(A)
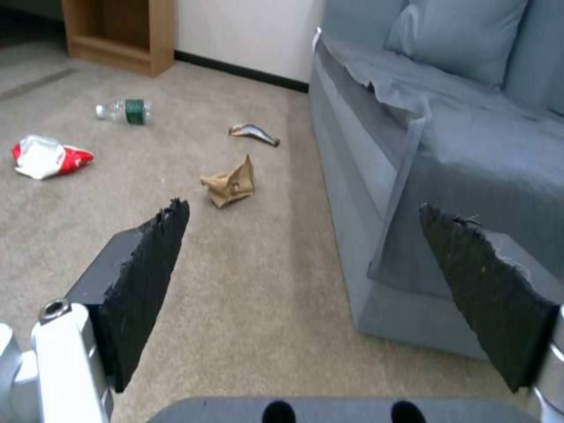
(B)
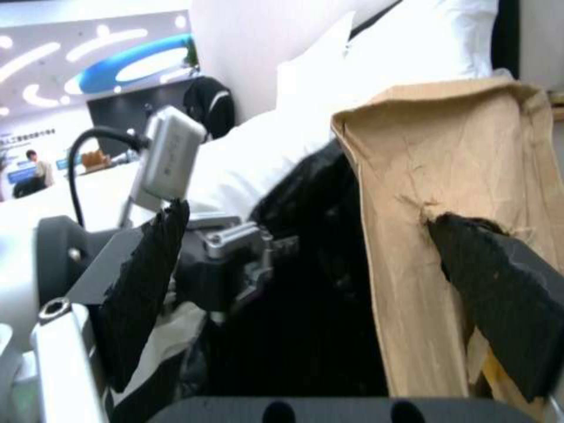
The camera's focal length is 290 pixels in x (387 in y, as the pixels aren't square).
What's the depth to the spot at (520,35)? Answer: around 98.6 cm
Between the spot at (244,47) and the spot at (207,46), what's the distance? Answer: around 71.7 cm
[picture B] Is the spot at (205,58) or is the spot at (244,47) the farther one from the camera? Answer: the spot at (205,58)
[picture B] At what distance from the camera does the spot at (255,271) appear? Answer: around 21.9 cm
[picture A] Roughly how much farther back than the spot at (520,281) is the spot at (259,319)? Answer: around 44.9 cm
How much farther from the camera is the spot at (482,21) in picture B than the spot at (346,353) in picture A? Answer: 41.7 cm
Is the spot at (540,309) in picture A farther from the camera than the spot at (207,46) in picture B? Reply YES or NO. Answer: NO
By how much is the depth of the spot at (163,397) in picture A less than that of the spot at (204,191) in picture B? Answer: 7.2 cm
